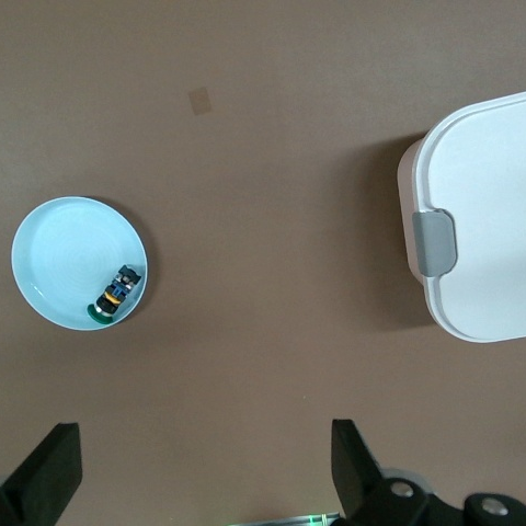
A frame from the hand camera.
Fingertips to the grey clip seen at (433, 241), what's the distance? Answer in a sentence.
I estimate 32.8 centimeters.
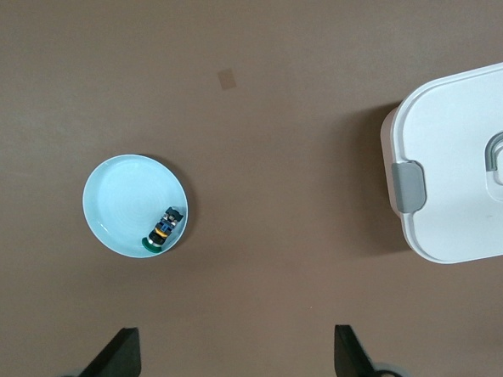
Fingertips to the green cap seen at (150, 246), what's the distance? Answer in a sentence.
I estimate 44.7 centimeters.
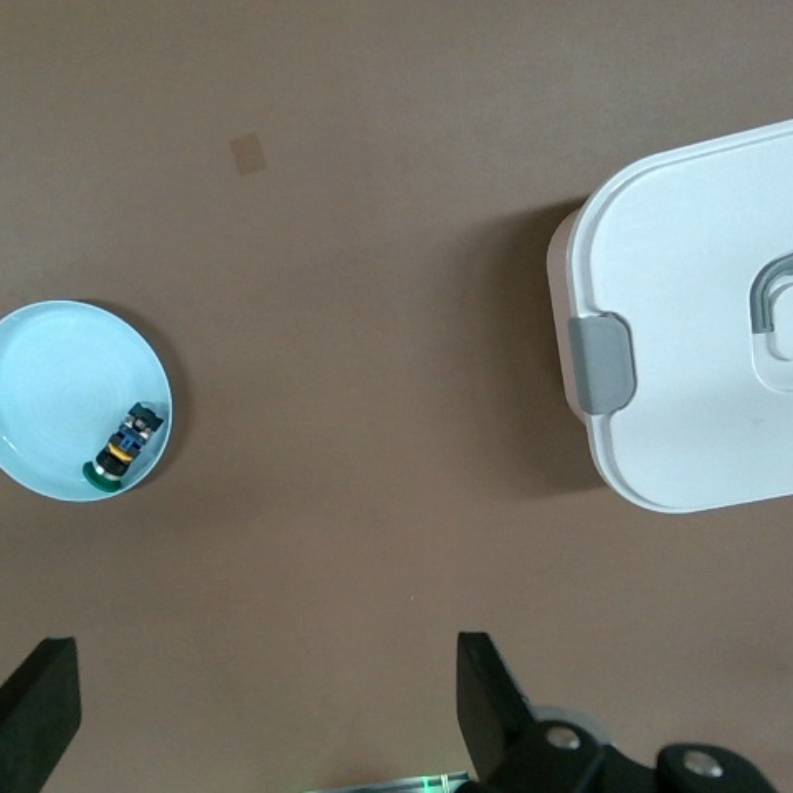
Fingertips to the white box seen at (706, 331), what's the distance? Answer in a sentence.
I estimate 36.8 centimeters.
